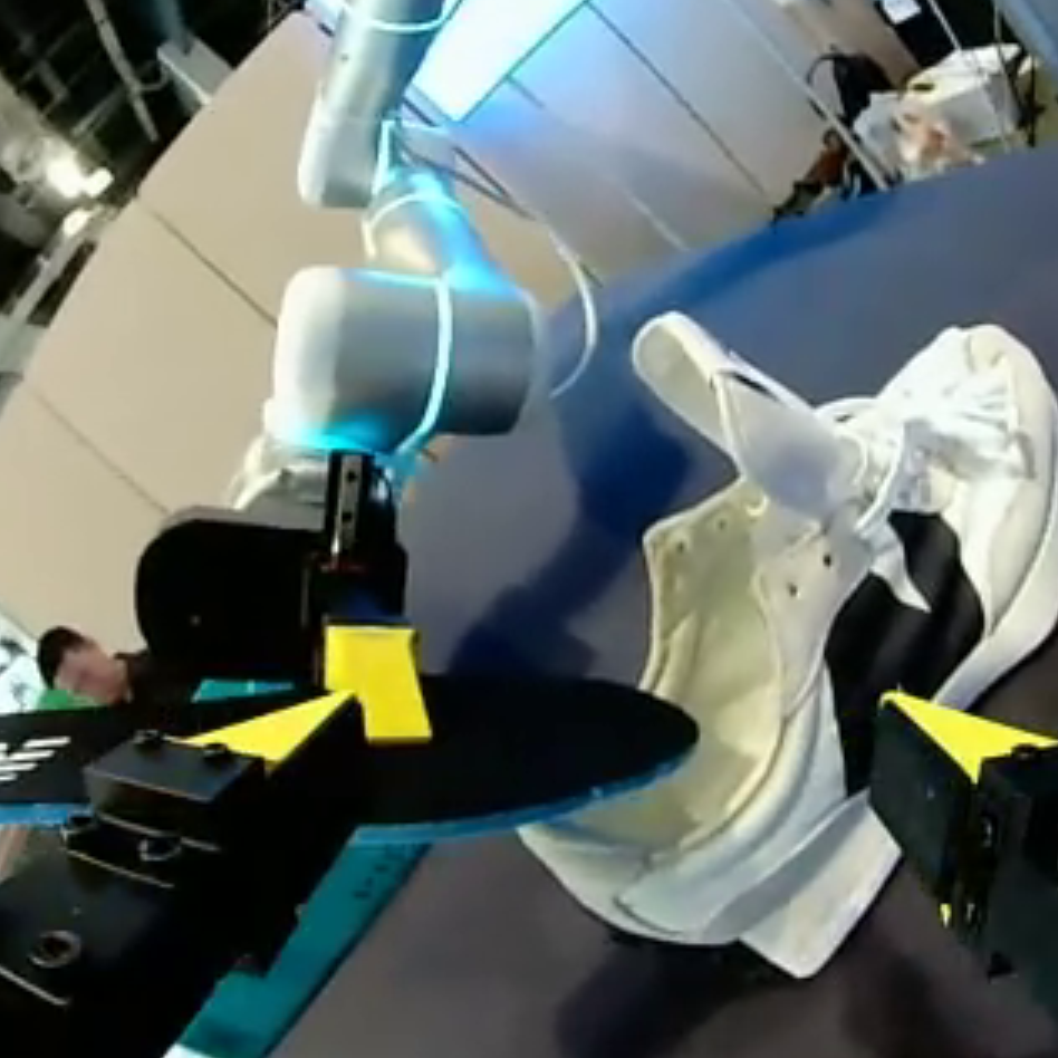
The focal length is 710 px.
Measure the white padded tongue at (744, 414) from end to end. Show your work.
True span ~ 8.4 cm
Edge pixels: (640, 330), (845, 497)
Span in pixels = sqrt((845 - 640)**2 + (497 - 330)**2) = 264 px
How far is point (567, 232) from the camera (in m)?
2.407
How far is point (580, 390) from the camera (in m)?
0.821
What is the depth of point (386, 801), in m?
0.139
